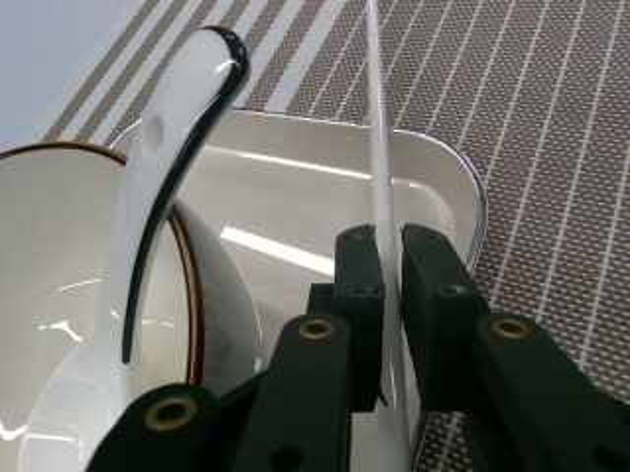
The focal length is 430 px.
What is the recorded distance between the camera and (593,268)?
113 mm

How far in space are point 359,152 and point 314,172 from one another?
20 mm

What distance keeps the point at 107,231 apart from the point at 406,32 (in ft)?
0.457

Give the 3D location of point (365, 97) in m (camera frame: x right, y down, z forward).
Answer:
(0.020, -0.055, 0.170)

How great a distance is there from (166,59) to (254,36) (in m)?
0.052

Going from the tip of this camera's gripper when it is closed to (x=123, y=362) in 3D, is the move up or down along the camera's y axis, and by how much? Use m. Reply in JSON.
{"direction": "down", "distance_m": 0.021}

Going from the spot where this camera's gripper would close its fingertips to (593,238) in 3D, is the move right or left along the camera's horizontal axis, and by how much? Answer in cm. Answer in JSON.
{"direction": "right", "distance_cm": 6.1}

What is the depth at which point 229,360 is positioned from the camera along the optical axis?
66 millimetres

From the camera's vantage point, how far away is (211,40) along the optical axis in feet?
0.231

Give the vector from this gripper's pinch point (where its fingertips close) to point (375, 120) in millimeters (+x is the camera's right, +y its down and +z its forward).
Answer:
(0, -42, 19)

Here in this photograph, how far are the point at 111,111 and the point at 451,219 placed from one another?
18.4 centimetres

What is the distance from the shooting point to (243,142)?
172 millimetres

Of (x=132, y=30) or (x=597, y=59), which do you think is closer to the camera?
(x=597, y=59)

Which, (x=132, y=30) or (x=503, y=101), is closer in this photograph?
(x=503, y=101)

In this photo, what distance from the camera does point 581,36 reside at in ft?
0.478

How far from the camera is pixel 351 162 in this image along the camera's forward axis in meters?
0.151

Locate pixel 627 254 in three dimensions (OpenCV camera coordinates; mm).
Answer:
(87, 5, 111)

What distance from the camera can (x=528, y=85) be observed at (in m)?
0.145

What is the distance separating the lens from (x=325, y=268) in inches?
5.51

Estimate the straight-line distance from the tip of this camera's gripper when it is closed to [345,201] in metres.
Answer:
0.043

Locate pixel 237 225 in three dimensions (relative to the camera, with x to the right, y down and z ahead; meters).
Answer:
(-0.028, -0.004, 0.162)

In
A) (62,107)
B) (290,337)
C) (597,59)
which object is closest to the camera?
(290,337)

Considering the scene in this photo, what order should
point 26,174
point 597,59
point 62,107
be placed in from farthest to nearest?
point 62,107, point 597,59, point 26,174

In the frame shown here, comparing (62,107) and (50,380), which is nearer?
(50,380)

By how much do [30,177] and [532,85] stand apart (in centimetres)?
15.5

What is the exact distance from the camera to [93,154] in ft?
0.325
